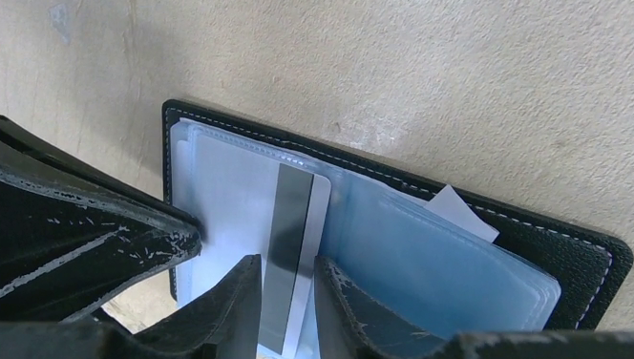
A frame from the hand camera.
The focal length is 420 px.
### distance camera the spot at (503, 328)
113 mm

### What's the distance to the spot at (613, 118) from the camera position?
98 mm

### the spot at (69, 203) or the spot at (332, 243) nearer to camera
the spot at (69, 203)

